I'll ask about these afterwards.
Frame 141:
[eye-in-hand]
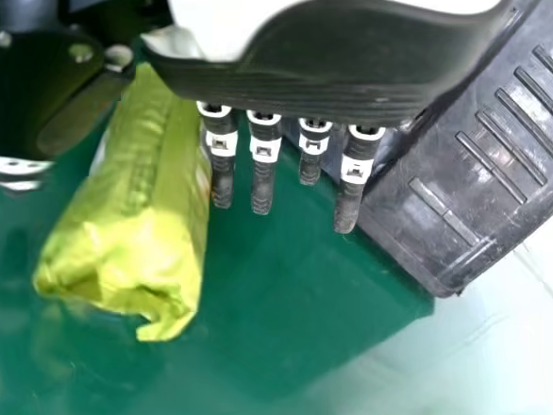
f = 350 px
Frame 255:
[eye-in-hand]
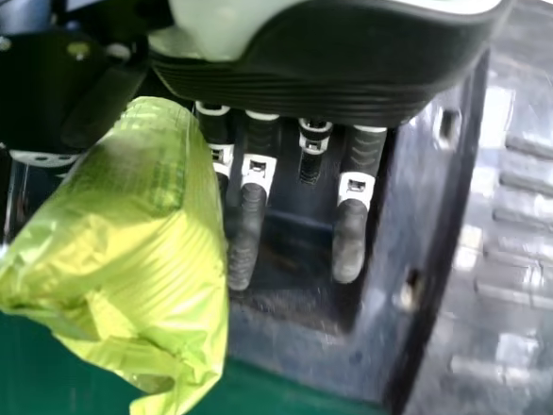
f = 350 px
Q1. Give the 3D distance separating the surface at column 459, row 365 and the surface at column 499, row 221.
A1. roughly 3 in

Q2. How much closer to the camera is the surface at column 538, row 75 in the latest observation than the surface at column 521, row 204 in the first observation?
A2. 2 in

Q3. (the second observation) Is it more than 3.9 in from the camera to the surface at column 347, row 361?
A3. yes

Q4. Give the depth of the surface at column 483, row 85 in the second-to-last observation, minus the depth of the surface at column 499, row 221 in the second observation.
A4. 1 in

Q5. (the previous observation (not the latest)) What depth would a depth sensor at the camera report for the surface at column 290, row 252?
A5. roughly 8 in

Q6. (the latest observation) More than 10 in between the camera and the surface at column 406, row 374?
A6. no

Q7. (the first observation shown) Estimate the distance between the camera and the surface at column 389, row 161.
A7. roughly 9 in

